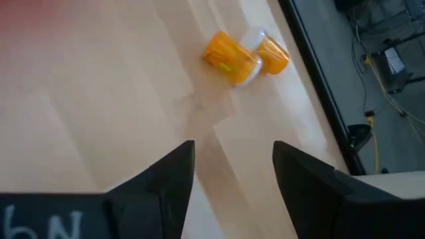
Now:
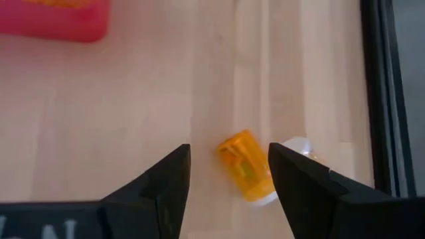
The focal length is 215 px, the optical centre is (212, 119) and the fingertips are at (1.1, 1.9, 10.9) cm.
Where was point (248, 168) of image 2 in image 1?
[229, 64]
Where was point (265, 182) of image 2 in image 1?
[243, 69]
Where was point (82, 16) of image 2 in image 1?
out of view
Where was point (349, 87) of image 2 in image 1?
out of view
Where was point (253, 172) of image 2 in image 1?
[233, 66]
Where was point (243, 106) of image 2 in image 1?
[201, 18]
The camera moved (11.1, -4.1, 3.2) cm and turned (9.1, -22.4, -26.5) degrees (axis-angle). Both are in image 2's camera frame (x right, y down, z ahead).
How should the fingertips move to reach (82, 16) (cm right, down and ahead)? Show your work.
Match in image 1: out of view, so can't triangulate
Estimated depth ≈ 16.8 cm
Right of the camera ≈ -10.3 cm
Down from the camera ≈ -8.2 cm
From the fingertips = (right, down, depth) − fingertips = (-10.3, -8.2, 16.8) − (1.1, 1.9, 10.9) = (-11.4, -10.1, 5.9) cm
If I closed now, would that point be between the fingertips? no
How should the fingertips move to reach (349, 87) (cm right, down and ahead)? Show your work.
Match in image 1: out of view, so can't triangulate
Estimated depth ≈ 27.8 cm
Right of the camera ≈ 18.0 cm
Down from the camera ≈ -4.2 cm
From the fingertips = (right, down, depth) − fingertips = (18.0, -4.2, 27.8) − (1.1, 1.9, 10.9) = (16.9, -6.1, 16.9) cm
If I closed now, would that point be between the fingertips? no
